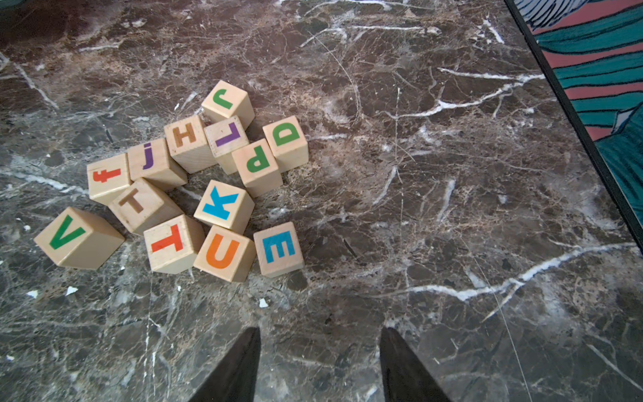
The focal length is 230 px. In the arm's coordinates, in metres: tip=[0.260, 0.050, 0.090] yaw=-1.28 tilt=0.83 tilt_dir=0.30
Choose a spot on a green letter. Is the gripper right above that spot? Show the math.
Green letter: pixel (286, 126)
Going straight down, the gripper lands at: (320, 319)
Error right in the image ≈ -0.030 m
Error up in the image ≈ 0.140 m
Image right, in the arm's axes = (cos(yaw), sin(yaw)) = (cos(-1.28), sin(-1.28)) = (0.287, -0.958)
Image up, in the arm's axes = (-sin(yaw), cos(yaw)) = (0.958, 0.287)
Move = error right · image right + error up · image up = -0.030 · (0.287, -0.958) + 0.140 · (0.958, 0.287) = (0.126, 0.069) m
Target = tip + move = (0.260, 0.050) + (0.126, 0.069) = (0.386, 0.119) m
Length of the move = √(0.126² + 0.069²) = 0.144 m
Lined up (within 0.02 m)? 0.144 ≥ 0.02, so no
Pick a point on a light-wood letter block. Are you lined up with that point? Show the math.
Light-wood letter block: pixel (79, 240)
Going straight down, the gripper lands at: (320, 319)
Error right in the image ≈ -0.170 m
Error up in the image ≈ 0.047 m
Image right, in the arm's axes = (cos(yaw), sin(yaw)) = (cos(-1.28), sin(-1.28)) = (0.287, -0.958)
Image up, in the arm's axes = (-sin(yaw), cos(yaw)) = (0.958, 0.287)
Move = error right · image right + error up · image up = -0.170 · (0.287, -0.958) + 0.047 · (0.958, 0.287) = (-0.004, 0.176) m
Target = tip + move = (0.260, 0.050) + (-0.004, 0.176) = (0.256, 0.226) m
Length of the move = √((-0.004)² + 0.176²) = 0.176 m
Lined up (within 0.02 m)? 0.176 ≥ 0.02, so no
